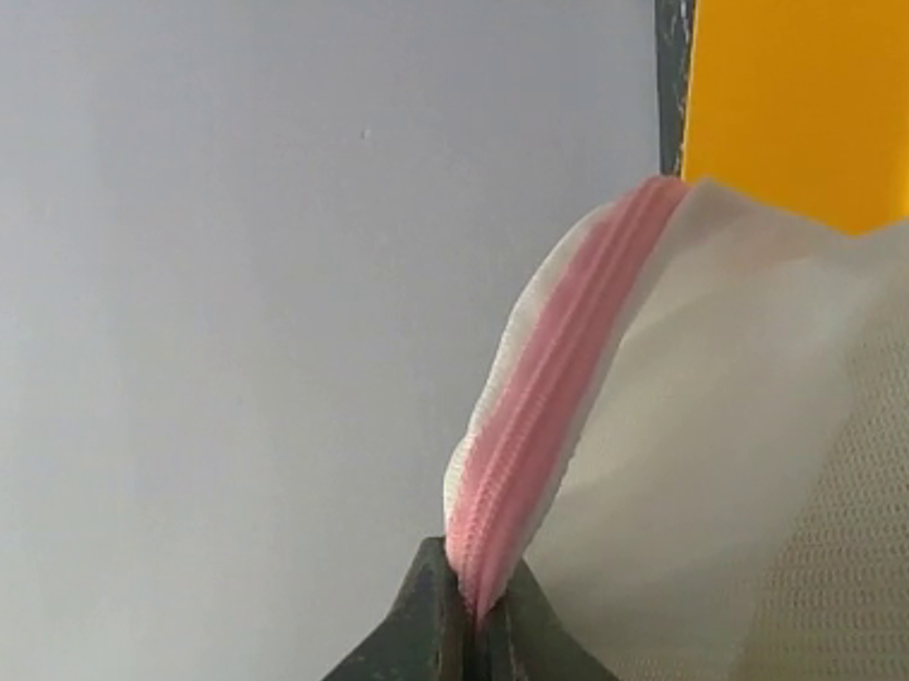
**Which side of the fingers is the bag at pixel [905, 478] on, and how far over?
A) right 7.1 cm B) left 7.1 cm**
A

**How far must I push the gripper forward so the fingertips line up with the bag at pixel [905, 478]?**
1.3 cm

